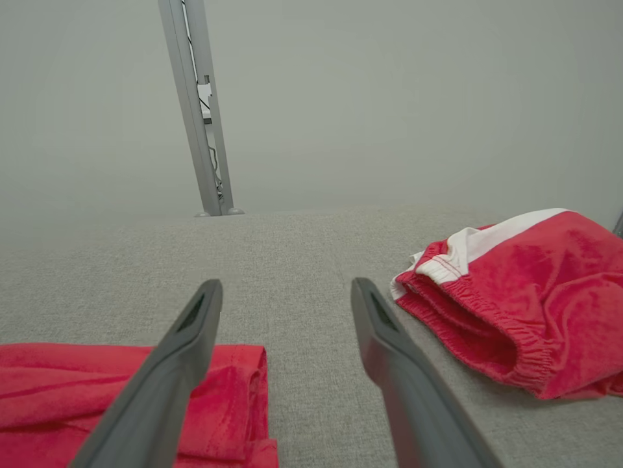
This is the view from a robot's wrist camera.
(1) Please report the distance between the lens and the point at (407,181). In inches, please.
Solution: Approx. 28.9 inches
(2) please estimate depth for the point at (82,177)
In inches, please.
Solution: Approx. 25.1 inches
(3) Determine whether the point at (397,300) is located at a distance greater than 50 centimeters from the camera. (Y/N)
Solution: N
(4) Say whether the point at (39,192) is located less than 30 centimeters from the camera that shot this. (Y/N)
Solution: N
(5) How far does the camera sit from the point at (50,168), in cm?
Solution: Approx. 62.2 centimeters
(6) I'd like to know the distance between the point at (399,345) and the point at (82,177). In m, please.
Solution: Approx. 0.766 meters
